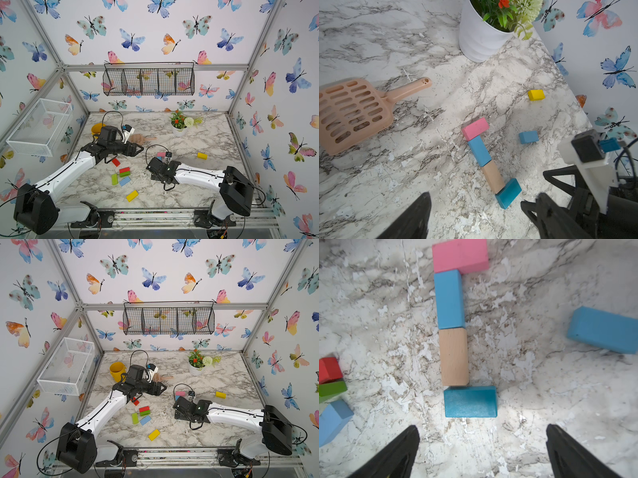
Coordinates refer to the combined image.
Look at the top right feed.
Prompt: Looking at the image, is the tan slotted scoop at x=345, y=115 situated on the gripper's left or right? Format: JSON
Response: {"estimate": "left"}

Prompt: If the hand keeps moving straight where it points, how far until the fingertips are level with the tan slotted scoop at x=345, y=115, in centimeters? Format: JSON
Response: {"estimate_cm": 11.9}

